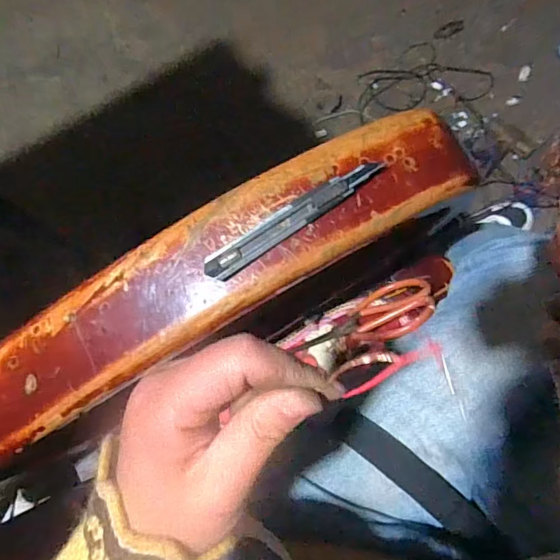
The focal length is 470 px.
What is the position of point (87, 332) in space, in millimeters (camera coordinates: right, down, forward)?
(-144, 40, 355)

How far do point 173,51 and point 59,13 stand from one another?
11.62 inches

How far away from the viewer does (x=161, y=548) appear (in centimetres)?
18.8

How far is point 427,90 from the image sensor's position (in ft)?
3.237

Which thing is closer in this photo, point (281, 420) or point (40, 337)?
point (281, 420)

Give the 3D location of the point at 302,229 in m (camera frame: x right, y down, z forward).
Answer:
(0.017, -0.037, 0.348)

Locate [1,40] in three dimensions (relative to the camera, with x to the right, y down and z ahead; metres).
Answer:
(-0.631, -0.542, 1.082)

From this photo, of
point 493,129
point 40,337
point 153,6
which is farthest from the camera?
point 153,6

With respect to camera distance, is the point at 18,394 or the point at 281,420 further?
the point at 18,394

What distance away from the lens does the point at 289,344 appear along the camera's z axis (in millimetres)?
601

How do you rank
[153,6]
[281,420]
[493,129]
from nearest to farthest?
[281,420] → [493,129] → [153,6]

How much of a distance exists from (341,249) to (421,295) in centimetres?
22.1

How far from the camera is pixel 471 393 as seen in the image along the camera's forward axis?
0.428 metres

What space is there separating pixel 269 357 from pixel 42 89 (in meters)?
1.085

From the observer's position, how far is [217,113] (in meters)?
0.967

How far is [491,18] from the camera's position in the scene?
1.032 meters

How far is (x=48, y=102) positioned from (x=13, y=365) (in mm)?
842

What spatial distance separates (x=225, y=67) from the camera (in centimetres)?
103.3

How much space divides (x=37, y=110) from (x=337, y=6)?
69.5 centimetres

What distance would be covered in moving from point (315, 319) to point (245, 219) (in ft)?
0.920

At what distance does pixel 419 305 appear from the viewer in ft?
1.749

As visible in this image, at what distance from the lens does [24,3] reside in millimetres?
1101
